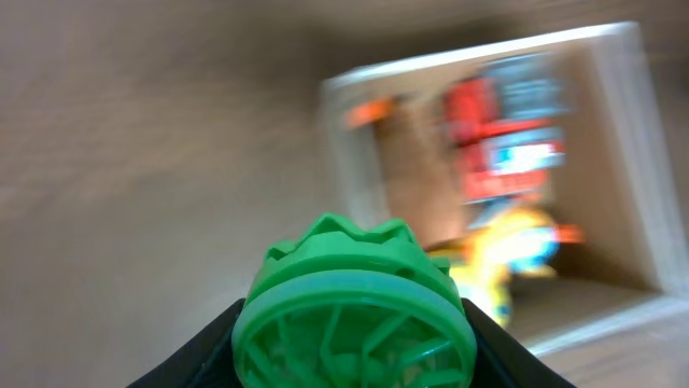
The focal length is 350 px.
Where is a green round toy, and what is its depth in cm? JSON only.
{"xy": [352, 321], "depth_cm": 6.4}
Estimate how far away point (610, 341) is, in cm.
33.4
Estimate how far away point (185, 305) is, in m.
0.279
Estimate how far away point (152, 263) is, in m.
0.277
